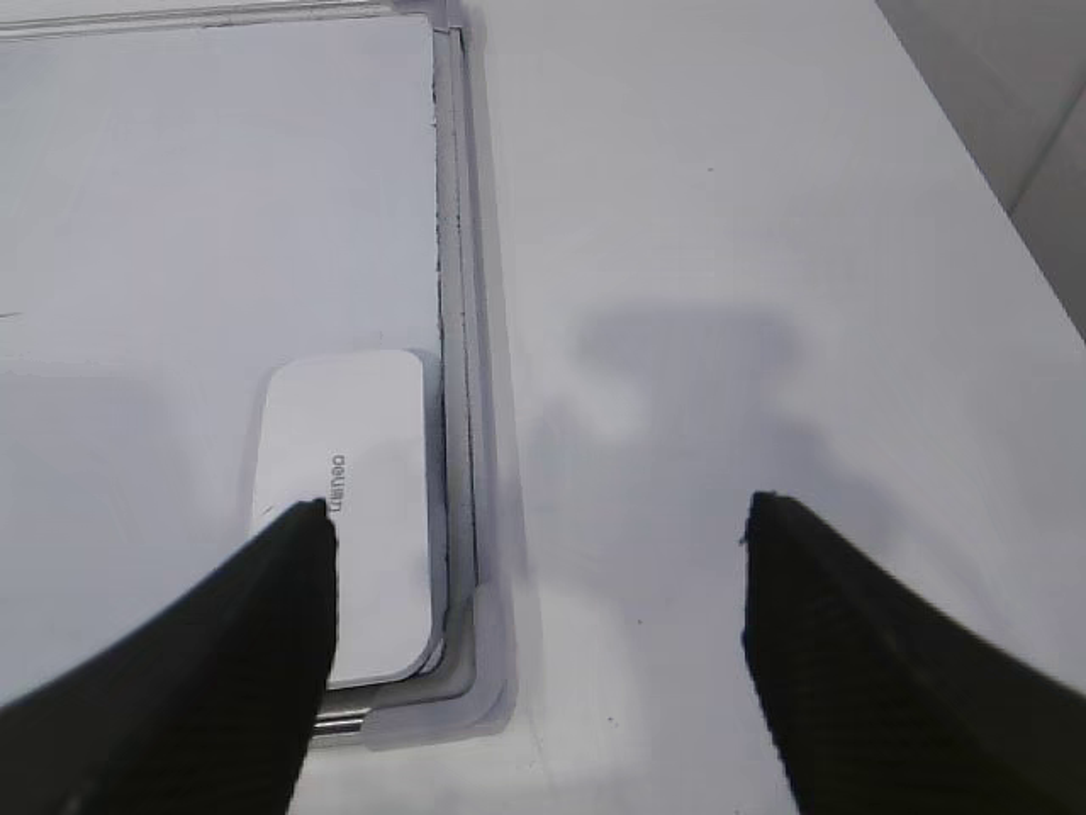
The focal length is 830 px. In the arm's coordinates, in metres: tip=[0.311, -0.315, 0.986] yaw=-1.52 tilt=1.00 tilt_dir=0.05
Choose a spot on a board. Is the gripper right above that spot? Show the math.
Board: at (323, 204)
Going straight down, the gripper lands at: (529, 764)
Offset right in the picture ≈ -0.106 m
Offset up in the picture ≈ 0.274 m
Picture right, in the arm's axes = (cos(yaw), sin(yaw)) = (cos(-1.52), sin(-1.52)) = (0.051, -0.999)
Picture up, in the arm's axes = (-sin(yaw), cos(yaw)) = (0.999, 0.051)
Move = offset right * picture right + offset up * picture up = -0.106 * (0.051, -0.999) + 0.274 * (0.999, 0.051) = (0.268, 0.120) m
New position = tip + move = (0.311, -0.315) + (0.268, 0.120) = (0.579, -0.195) m
Length of the move = sqrt(0.268^2 + 0.120^2) = 0.294 m
Lined up (within 0.02 m)? 0.294 >= 0.02, so no
